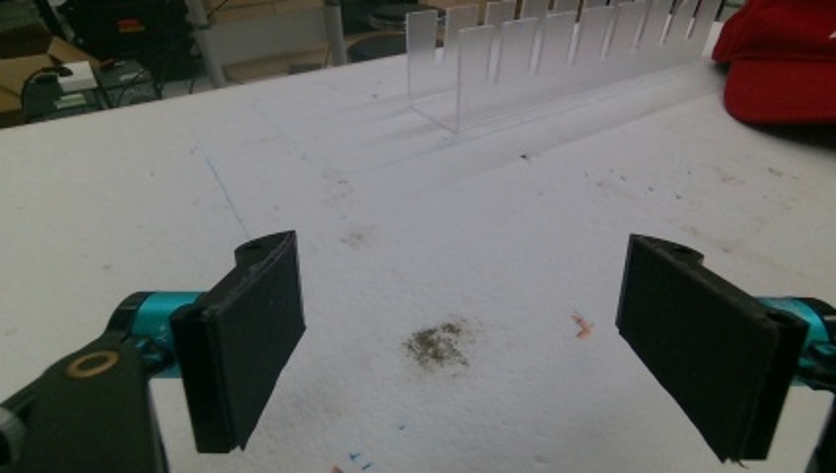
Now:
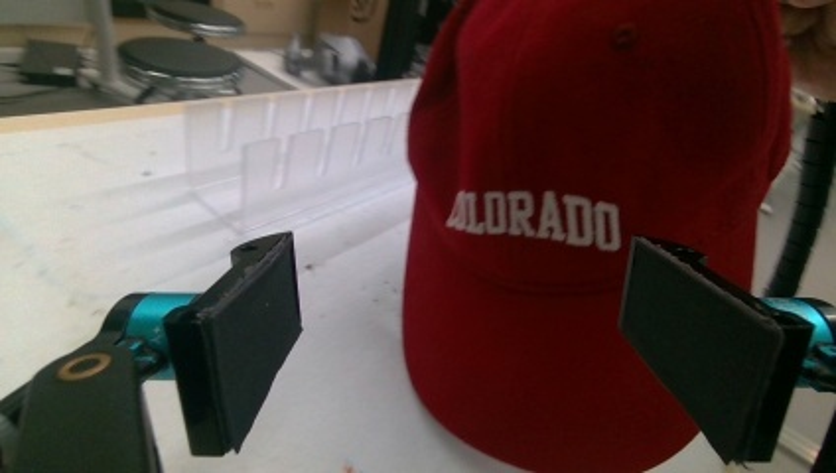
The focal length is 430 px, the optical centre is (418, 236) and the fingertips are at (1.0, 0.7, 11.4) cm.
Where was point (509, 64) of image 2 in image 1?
out of view
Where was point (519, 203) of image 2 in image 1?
out of view
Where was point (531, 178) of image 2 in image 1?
out of view
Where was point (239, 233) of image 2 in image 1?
[454, 132]
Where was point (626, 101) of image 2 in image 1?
out of view
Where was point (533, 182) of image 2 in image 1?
out of view
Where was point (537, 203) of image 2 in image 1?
out of view
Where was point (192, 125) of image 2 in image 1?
[411, 47]
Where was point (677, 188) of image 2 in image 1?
out of view
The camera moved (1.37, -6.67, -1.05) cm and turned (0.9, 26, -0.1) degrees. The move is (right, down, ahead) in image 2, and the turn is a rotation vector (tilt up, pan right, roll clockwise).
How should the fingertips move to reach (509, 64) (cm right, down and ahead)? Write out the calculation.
In image 1: out of view, so can't triangulate
Depth ≈ 16.0 cm
Right of the camera = (x - centre x) · depth / focal length = (509 - 418) · 16.0 / 430 = 3.4 cm
Down from the camera = (y - centre y) · depth / focal length = (64 - 236) · 16.0 / 430 = -6.4 cm
From the fingertips = (right, down, depth) - fingertips = (3.4, -6.4, 16.0) - (1.0, 0.7, 11.4) = (2.4, -7.1, 4.6) cm
Would the fingertips close on that exact spot? no
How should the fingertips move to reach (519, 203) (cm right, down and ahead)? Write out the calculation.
In image 1: out of view, so can't triangulate
Depth ≈ 17.1 cm
Right of the camera = (x - centre x) · depth / focal length = (519 - 418) · 17.1 / 430 = 4.0 cm
Down from the camera = (y - centre y) · depth / focal length = (203 - 236) · 17.1 / 430 = -1.3 cm
From the fingertips = (right, down, depth) - fingertips = (4.0, -1.3, 17.1) - (1.0, 0.7, 11.4) = (3.0, -2.0, 5.7) cm
Would the fingertips close on that exact spot? no
